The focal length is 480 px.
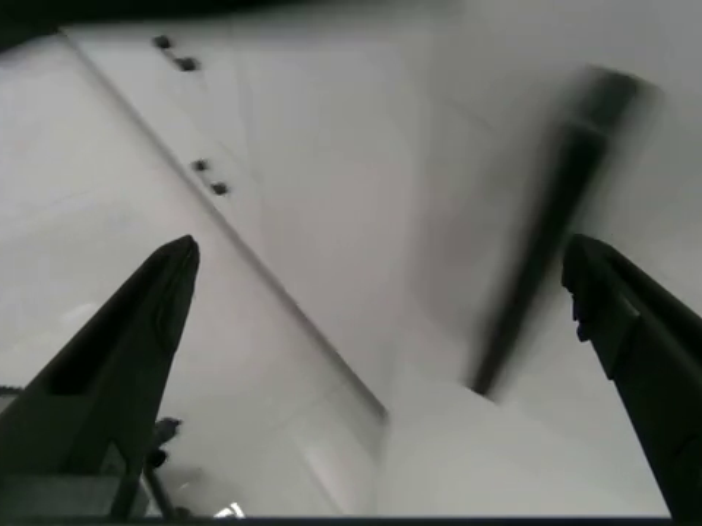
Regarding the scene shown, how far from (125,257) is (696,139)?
1.00m

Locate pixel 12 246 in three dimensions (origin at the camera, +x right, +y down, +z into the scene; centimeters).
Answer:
(-73.9, -3.7, 103.6)

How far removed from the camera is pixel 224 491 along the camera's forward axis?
2.233ft

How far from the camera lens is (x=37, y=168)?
1.20 m

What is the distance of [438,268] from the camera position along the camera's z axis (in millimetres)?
368

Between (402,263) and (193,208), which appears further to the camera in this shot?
(193,208)

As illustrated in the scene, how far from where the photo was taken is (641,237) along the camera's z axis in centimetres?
21.5

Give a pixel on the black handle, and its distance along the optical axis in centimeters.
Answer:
[546, 250], 26.4 centimeters

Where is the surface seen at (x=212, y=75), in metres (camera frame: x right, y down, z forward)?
(-0.174, -0.236, 0.598)

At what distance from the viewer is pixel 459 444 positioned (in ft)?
1.57

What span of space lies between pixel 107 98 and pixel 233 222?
828 mm

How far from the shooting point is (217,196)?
877 mm

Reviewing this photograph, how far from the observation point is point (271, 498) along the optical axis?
2.185 feet

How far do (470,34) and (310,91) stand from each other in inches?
7.61

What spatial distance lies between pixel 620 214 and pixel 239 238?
84.9 centimetres

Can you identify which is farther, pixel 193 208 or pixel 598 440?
pixel 193 208

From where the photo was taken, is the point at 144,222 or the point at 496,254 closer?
the point at 496,254

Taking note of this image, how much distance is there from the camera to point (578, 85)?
21.0 centimetres
